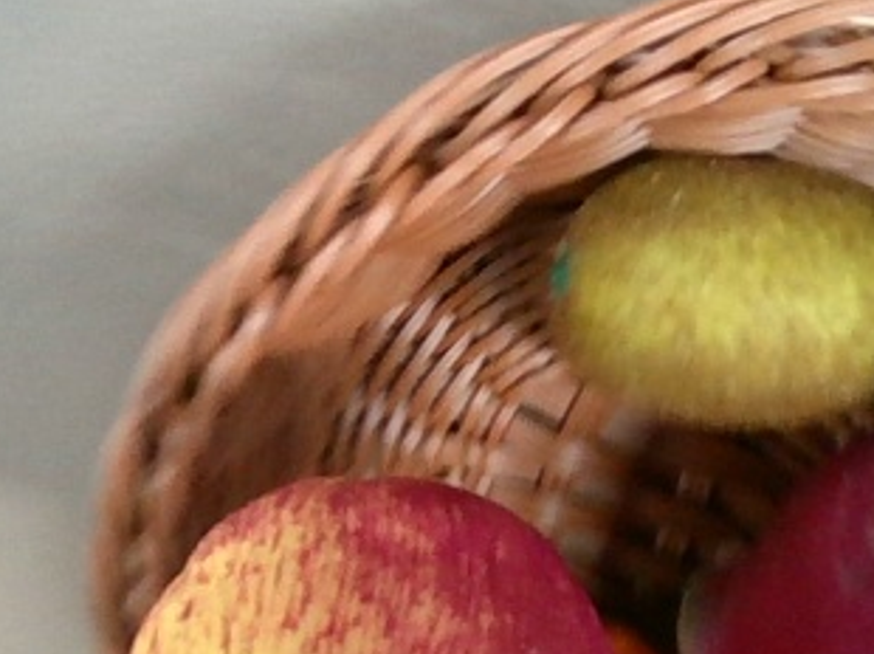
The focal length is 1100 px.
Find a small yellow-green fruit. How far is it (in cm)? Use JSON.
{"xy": [745, 288], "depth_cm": 17.3}
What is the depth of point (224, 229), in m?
0.237
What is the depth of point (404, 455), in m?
0.231
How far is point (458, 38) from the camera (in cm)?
21.9
